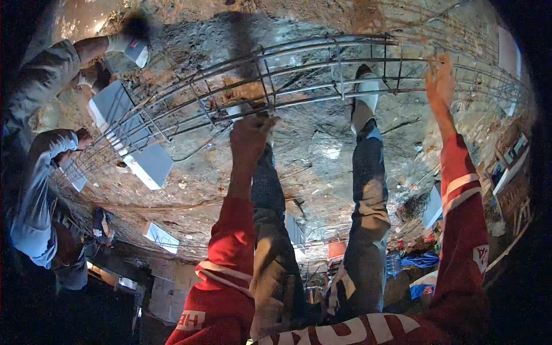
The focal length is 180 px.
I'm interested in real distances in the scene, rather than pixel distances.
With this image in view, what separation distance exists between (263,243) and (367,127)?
52.2cm

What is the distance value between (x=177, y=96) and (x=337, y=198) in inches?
46.90

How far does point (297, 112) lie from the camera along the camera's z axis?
0.729m

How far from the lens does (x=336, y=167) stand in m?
0.983

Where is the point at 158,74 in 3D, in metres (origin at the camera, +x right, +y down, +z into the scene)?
(-0.494, -0.394, 0.569)

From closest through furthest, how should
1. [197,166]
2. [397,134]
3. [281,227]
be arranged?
[281,227]
[397,134]
[197,166]

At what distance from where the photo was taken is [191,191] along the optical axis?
1.212 meters

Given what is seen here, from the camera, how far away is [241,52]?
1.795 feet

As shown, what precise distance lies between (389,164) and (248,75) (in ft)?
3.119

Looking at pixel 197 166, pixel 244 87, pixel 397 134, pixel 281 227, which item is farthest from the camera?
pixel 197 166

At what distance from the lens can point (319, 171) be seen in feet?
3.335

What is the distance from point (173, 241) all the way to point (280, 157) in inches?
73.83

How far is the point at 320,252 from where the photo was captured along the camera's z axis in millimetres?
2195

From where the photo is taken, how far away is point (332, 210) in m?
1.341

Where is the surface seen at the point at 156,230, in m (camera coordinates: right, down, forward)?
(-1.541, 0.863, 1.850)

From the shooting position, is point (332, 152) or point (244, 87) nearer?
point (244, 87)

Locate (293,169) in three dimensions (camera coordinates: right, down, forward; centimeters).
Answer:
(11.9, 2.5, 101.0)

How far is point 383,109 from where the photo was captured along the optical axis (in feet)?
2.111

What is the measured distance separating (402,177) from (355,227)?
878 millimetres

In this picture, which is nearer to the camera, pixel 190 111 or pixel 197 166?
pixel 190 111

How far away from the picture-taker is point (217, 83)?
64.2cm

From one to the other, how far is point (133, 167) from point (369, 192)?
3.450 ft

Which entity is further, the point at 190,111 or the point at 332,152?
the point at 332,152
